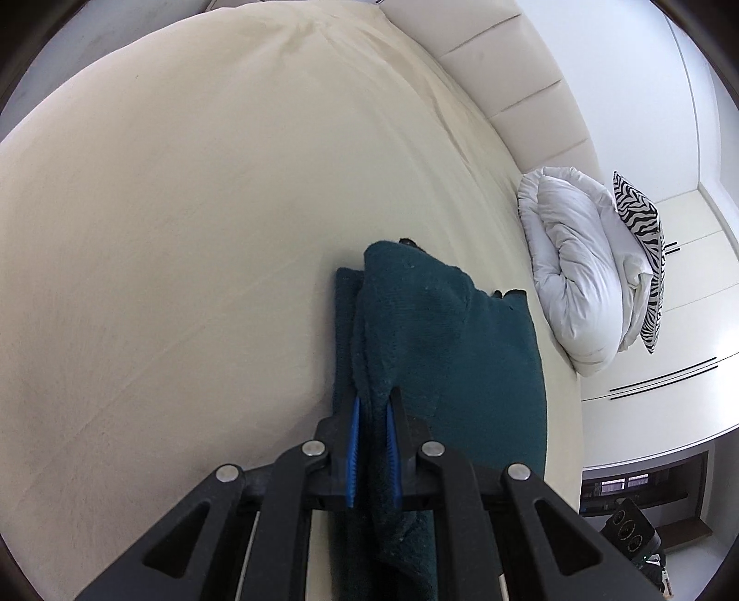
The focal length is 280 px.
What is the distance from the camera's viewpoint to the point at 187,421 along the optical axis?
8.0 cm

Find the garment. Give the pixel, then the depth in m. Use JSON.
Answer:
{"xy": [429, 333], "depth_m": 0.145}

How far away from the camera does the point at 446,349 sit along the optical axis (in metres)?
0.15

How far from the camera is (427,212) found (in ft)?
0.82

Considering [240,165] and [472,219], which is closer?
[240,165]

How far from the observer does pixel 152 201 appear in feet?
0.27

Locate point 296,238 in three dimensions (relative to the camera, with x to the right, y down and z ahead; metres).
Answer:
(-0.036, -0.040, 0.134)

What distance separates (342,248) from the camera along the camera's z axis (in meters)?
0.16

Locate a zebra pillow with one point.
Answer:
(649, 248)

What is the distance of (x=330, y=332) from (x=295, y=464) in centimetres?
7.5

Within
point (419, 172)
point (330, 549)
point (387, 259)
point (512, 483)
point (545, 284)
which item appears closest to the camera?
point (512, 483)

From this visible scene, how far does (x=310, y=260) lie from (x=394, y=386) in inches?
2.85

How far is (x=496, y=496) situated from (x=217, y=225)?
140 mm

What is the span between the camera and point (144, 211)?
80 mm

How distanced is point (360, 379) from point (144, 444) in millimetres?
92

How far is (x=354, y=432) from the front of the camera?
8.9cm

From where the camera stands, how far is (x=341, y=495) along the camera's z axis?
0.06 m

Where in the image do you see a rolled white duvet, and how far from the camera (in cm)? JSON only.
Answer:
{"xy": [572, 264], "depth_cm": 57.1}

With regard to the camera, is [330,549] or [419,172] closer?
[330,549]

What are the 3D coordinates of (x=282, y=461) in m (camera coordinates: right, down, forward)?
(-0.024, 0.040, 0.069)
